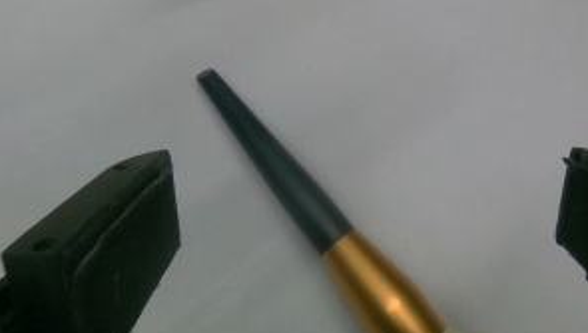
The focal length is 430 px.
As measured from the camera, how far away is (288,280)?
0.173 meters

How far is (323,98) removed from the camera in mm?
199

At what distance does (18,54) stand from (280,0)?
122 millimetres

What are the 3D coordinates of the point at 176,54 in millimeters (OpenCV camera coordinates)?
(-54, -52, 203)

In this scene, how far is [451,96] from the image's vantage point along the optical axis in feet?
0.661

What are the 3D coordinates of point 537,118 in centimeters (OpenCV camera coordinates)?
(11.8, -2.3, 20.0)

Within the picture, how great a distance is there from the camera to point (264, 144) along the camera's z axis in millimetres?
179

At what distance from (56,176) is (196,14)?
3.75 inches

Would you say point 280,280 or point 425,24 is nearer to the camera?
point 280,280

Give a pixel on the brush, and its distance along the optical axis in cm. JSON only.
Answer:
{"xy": [299, 194], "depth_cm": 17.0}

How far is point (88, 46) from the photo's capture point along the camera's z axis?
0.662 ft

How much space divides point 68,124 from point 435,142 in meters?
0.161

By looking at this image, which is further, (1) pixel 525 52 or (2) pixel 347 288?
(1) pixel 525 52

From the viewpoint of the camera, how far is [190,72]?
20.0cm

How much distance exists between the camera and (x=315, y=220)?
0.165 m

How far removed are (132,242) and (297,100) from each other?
0.430 ft

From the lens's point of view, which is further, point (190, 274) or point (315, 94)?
point (315, 94)

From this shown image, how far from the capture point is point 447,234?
181 millimetres
